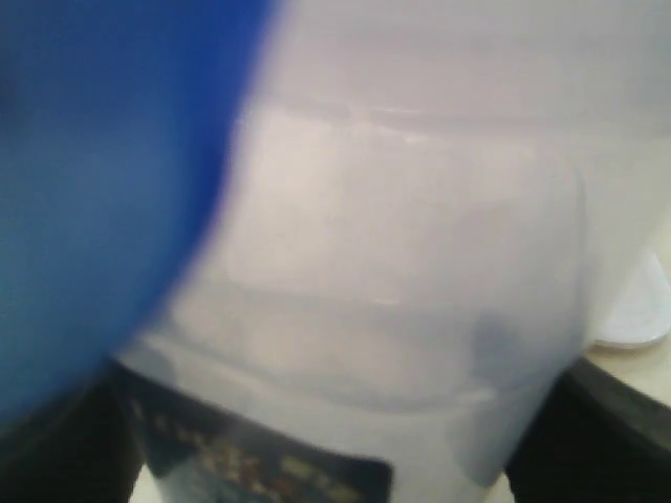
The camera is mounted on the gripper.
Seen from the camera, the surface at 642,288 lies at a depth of 223 mm.
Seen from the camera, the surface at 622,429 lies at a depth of 74 mm.
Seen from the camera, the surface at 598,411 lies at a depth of 78 mm.
